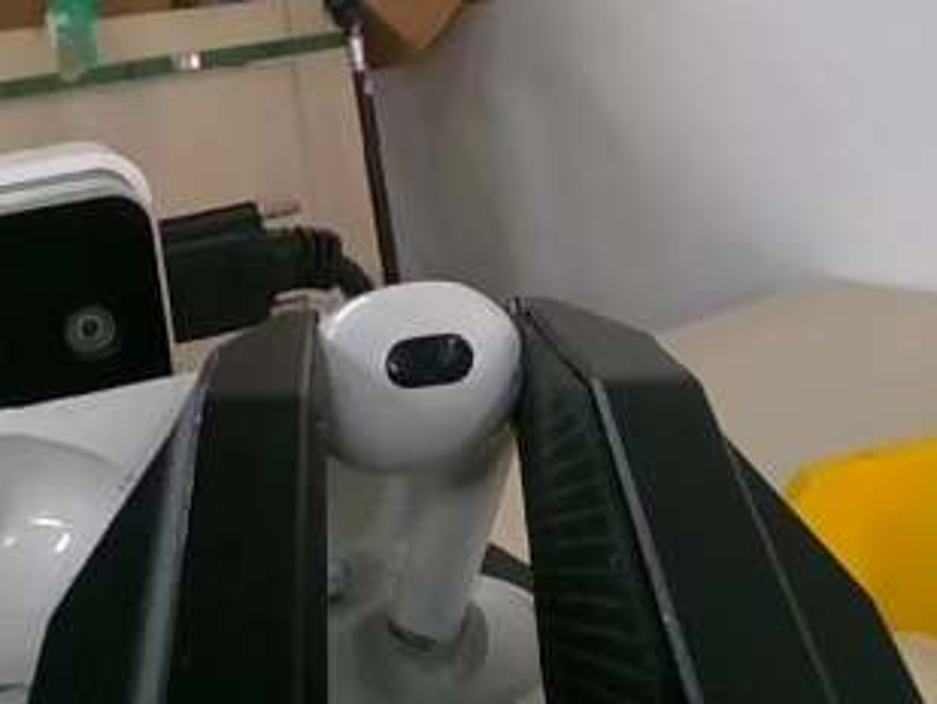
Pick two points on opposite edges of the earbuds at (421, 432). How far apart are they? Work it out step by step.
True span ≈ 3.1 cm
Edge pixels: (421, 283), (421, 647)
Apparent span = 647 − 283 = 364 px
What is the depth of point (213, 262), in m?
0.195
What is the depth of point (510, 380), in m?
0.093
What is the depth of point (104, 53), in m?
0.990
